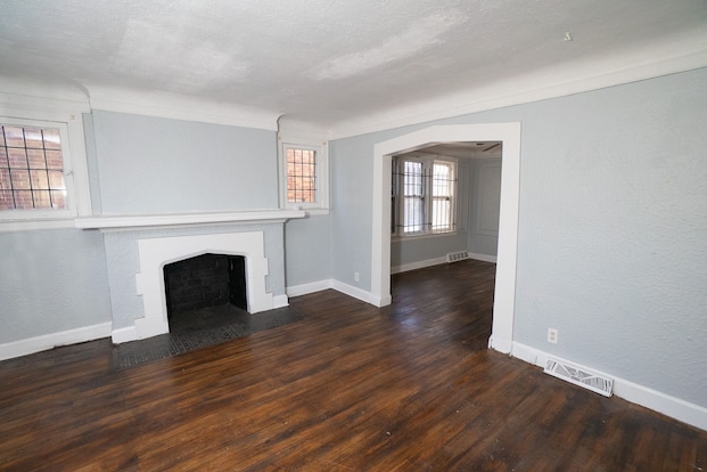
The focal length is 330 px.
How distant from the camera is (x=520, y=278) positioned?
301cm

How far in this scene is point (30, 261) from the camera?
3.12 meters

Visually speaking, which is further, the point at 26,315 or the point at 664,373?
the point at 26,315

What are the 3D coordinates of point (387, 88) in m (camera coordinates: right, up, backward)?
(0.32, 1.36, -3.09)

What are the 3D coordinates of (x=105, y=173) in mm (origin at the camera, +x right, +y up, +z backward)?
(-2437, 609, -3276)

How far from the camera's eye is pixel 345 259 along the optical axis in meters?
4.96

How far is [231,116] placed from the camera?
154 inches

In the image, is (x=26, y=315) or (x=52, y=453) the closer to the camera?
(x=52, y=453)

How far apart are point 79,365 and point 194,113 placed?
2686 mm

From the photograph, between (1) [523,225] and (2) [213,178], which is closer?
(1) [523,225]

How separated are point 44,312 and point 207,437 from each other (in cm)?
240

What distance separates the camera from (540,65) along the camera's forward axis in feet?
8.21

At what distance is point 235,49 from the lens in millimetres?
2284

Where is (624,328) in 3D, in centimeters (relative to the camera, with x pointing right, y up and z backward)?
(201, -69, -246)

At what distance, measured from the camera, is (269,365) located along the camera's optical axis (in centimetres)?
296

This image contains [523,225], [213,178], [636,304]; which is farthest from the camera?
[213,178]

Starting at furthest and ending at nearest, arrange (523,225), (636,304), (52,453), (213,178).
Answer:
(213,178) > (523,225) > (636,304) > (52,453)

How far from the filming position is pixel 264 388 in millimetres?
2620

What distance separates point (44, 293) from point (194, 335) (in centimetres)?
141

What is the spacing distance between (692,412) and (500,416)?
125cm

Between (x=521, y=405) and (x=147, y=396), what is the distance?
2.79 m

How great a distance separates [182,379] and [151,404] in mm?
328

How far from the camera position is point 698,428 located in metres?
2.16
